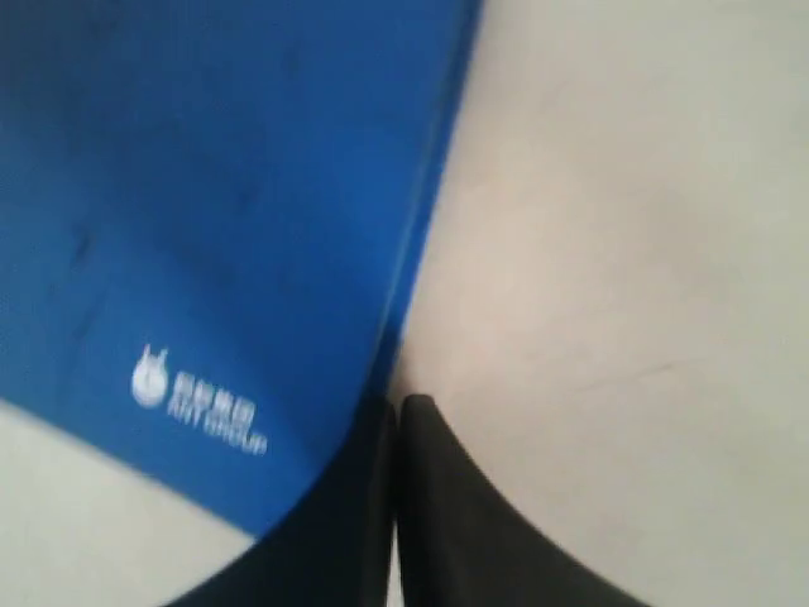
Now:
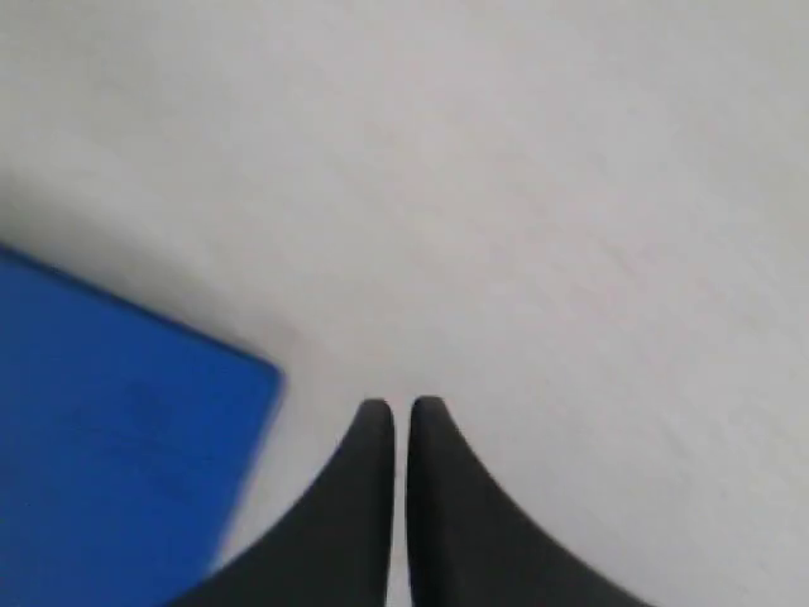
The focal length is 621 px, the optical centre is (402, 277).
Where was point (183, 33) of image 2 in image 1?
out of view
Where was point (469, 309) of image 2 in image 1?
out of view
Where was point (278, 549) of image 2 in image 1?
on the gripper
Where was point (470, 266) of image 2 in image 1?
out of view
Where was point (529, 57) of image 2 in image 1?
out of view
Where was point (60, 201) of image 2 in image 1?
out of view
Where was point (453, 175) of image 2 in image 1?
out of view
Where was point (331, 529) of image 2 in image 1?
on the gripper
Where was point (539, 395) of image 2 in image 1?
out of view
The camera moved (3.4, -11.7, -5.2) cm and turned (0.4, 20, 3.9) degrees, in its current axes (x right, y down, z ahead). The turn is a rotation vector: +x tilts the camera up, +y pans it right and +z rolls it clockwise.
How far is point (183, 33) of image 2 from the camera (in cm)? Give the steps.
In image 1: out of view, so can't triangulate
Estimated depth ≈ 16.4 cm
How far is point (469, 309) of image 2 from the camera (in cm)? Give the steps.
In image 1: out of view, so can't triangulate
Estimated depth ≈ 16.7 cm
